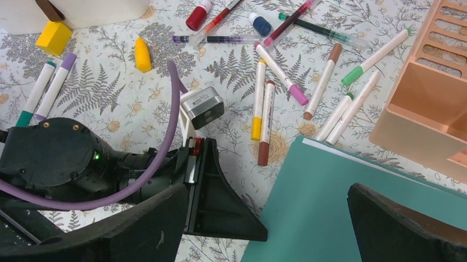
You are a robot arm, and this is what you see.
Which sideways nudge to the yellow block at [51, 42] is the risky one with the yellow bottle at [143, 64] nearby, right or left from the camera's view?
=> right
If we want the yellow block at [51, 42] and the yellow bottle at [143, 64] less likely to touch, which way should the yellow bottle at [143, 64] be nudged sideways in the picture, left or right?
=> right
